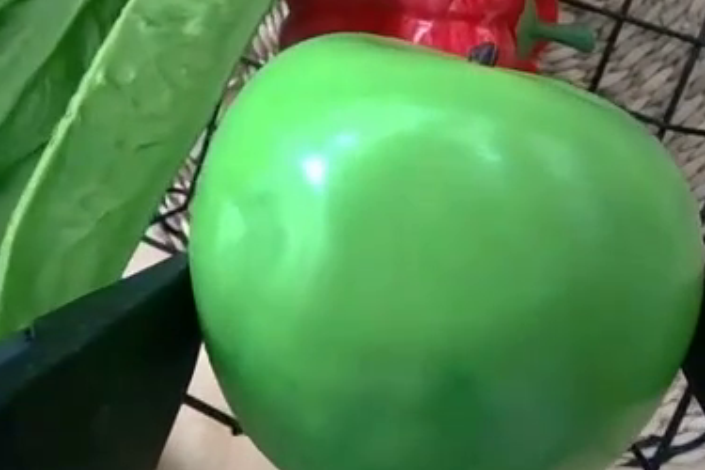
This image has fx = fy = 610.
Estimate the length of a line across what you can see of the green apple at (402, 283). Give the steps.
Actual span: about 7.1 cm
Edges: (191, 231), (684, 353)
Span in pixels = sqrt((684 - 191)^2 + (353 - 231)^2) = 508 px
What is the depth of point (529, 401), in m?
0.08
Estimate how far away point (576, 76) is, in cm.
21.1
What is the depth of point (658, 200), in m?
0.08
